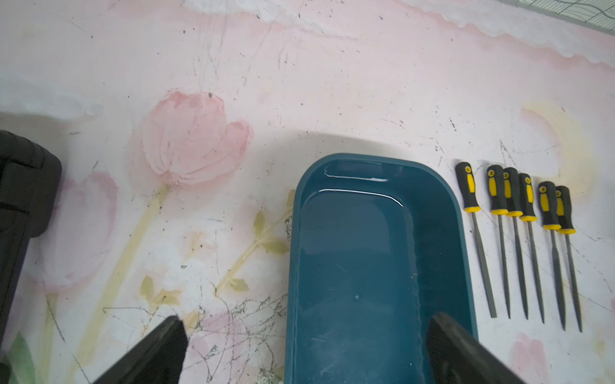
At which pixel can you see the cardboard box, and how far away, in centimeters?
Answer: I can't see the cardboard box here.
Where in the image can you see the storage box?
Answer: (377,279)
